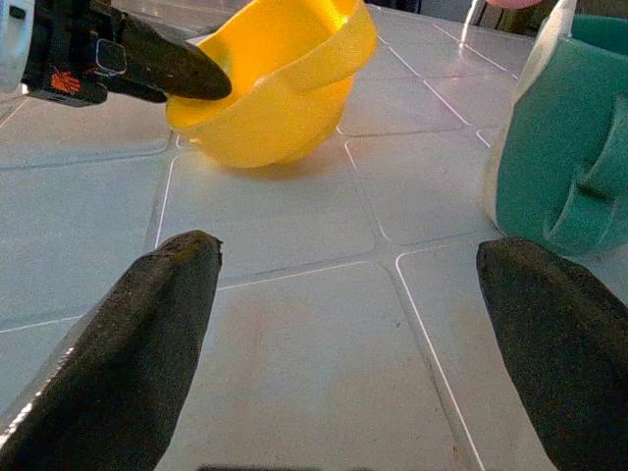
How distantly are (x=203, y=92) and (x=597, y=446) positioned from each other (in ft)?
0.723

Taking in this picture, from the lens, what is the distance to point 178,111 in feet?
0.720

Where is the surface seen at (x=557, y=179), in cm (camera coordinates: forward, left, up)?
(15.6, -9.7, 1.9)

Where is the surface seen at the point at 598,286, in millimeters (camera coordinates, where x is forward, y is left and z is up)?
(71, -52, -11)

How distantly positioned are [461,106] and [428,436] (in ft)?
0.917

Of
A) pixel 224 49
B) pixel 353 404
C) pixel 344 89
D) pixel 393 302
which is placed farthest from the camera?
pixel 224 49

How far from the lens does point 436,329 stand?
0.153 meters

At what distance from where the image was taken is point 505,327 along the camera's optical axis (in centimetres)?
9.0

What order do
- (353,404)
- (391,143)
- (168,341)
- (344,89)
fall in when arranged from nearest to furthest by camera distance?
(168,341), (353,404), (344,89), (391,143)

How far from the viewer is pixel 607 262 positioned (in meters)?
0.192

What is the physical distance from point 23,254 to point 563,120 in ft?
0.725

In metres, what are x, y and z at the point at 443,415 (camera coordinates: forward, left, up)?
(0.127, -0.042, -0.061)

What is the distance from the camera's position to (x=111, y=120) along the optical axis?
0.260 m

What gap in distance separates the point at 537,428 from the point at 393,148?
0.205 meters

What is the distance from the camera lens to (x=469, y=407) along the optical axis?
13.0 centimetres

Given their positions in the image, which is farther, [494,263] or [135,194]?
[135,194]

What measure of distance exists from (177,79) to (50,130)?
10.0 centimetres

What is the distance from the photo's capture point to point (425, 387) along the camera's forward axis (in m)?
0.134

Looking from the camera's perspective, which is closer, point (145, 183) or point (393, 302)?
point (393, 302)

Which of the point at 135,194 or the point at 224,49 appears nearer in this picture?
the point at 135,194

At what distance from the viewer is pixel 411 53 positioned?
43.9 cm

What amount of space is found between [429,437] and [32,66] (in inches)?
8.04

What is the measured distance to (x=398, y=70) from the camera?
391mm
